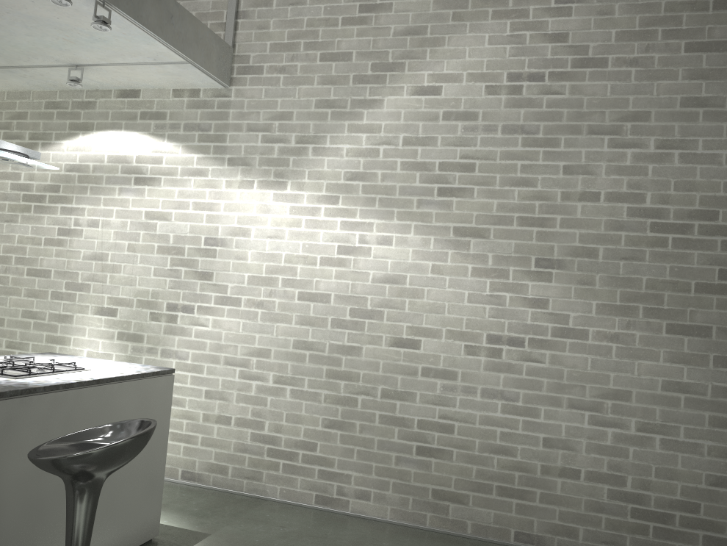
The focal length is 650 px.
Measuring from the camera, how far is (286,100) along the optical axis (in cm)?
482

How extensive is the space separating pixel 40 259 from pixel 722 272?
503 cm

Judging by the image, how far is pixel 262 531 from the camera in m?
4.02

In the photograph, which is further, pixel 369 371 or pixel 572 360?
pixel 369 371

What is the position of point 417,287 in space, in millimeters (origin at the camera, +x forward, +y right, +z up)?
(4441, 368, -100)

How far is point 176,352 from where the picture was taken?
494 centimetres

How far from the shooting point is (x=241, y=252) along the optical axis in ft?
15.9

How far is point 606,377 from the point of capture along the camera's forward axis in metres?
4.06

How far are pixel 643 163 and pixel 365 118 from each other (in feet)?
6.14

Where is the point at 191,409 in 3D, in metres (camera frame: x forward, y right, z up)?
(4.87, -1.29, -1.02)

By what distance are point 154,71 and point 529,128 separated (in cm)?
271

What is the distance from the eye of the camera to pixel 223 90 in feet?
16.3

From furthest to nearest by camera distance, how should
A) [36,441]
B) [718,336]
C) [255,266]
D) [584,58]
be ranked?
[255,266] → [584,58] → [718,336] → [36,441]

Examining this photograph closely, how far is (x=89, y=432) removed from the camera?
8.64 feet

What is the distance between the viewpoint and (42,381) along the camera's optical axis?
2956 millimetres

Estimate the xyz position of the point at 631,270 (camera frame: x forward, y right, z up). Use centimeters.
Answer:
(406, 167, 1)

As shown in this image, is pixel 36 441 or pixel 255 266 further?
pixel 255 266

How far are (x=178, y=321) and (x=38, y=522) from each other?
2219mm

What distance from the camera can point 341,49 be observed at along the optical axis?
4.72 metres

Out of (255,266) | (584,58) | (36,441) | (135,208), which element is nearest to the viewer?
(36,441)

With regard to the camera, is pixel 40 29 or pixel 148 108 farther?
pixel 148 108

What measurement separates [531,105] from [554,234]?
34.4 inches

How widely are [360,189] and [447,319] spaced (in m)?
1.09
